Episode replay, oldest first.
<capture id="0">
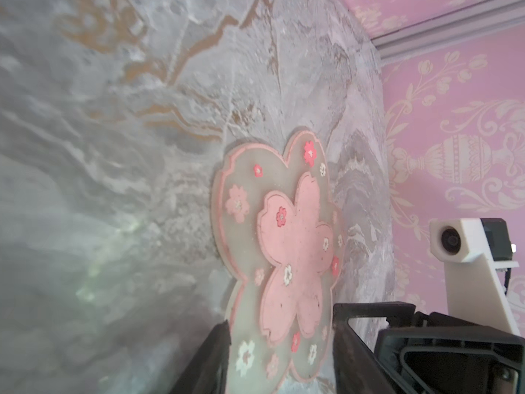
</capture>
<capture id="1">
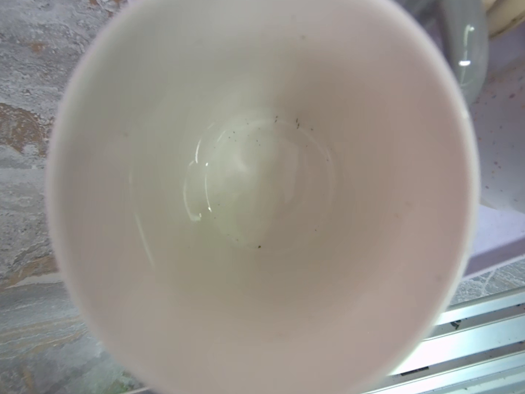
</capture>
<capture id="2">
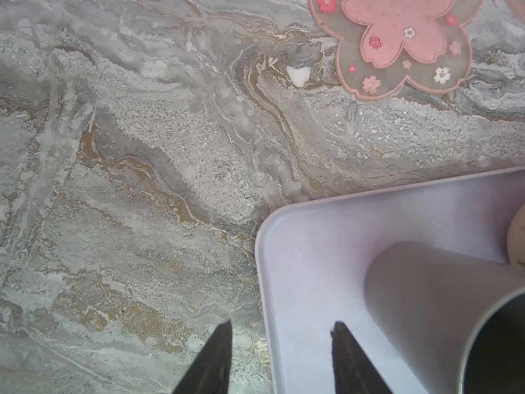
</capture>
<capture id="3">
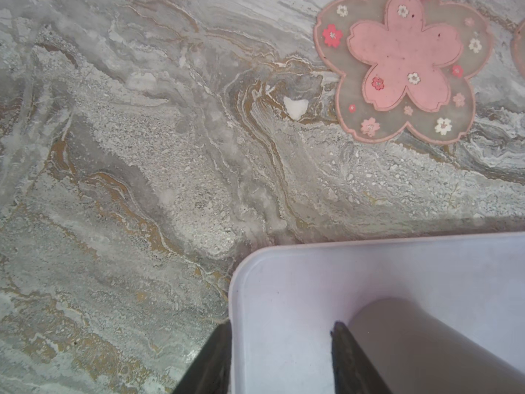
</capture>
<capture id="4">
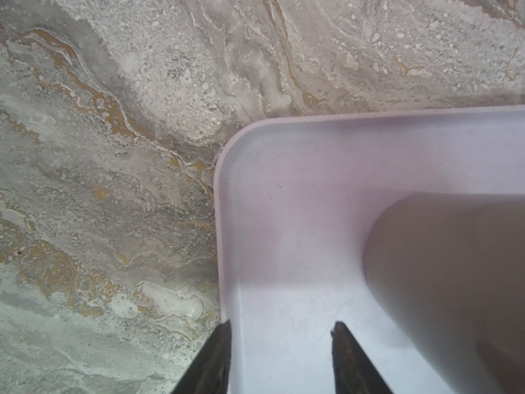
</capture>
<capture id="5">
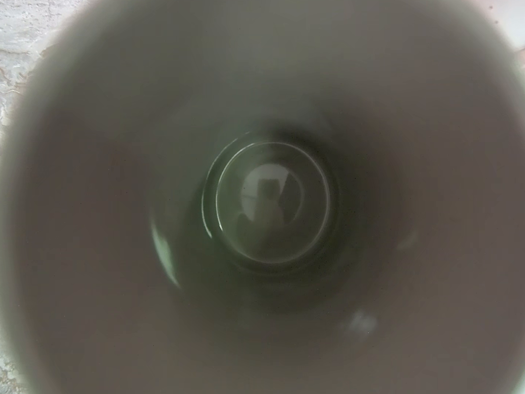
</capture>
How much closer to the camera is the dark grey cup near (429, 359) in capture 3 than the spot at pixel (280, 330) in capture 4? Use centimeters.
3.7 centimeters.

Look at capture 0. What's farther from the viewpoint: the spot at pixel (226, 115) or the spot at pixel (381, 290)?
The spot at pixel (381, 290).

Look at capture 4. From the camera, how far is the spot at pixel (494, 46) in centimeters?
14.4 centimeters.

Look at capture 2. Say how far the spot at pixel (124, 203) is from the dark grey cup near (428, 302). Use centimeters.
23.7 centimeters.

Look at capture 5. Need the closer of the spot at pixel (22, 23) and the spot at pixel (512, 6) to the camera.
The spot at pixel (512, 6).

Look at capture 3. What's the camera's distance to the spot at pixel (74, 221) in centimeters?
21.1 centimeters.

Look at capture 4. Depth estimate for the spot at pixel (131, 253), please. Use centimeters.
15.9 centimeters.

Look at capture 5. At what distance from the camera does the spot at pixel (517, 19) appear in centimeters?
14.5 centimeters.

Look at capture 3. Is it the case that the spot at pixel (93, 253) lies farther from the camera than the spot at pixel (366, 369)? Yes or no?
Yes.

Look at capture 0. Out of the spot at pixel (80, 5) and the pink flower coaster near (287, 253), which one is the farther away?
The pink flower coaster near (287, 253).

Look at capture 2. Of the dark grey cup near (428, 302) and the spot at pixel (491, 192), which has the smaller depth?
The dark grey cup near (428, 302).

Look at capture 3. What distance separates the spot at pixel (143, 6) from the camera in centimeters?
21.8 centimeters.

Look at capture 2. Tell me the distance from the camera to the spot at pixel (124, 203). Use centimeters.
22.8 centimeters.

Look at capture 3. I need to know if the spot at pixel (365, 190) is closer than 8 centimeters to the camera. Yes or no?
No.

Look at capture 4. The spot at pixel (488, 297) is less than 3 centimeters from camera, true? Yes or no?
No.

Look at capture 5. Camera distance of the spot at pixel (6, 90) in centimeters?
24.7 centimeters.

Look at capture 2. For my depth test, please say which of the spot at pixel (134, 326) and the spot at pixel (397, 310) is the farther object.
The spot at pixel (134, 326).

